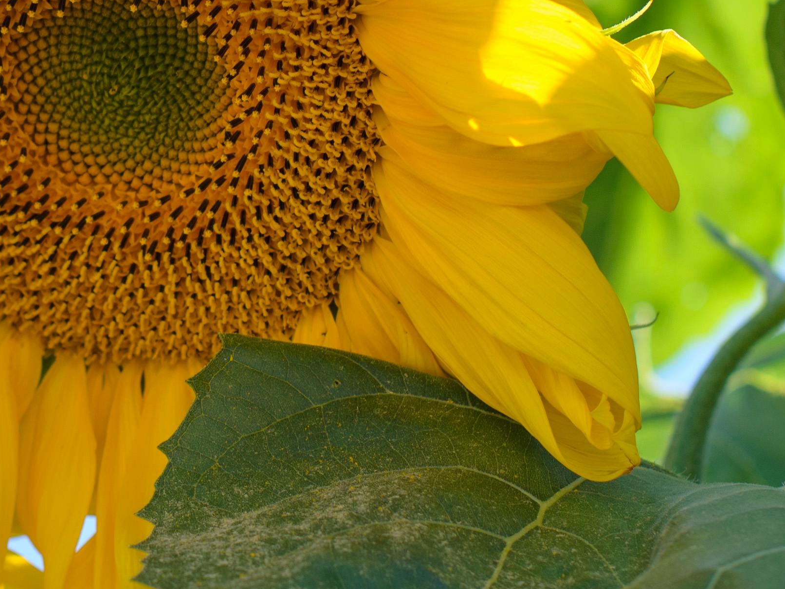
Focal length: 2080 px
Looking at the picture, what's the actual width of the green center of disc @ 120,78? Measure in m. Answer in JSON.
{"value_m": 0.044}
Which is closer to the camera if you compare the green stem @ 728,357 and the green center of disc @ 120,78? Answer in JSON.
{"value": "green center of disc"}
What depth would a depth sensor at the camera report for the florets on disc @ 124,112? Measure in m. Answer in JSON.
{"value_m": 0.445}
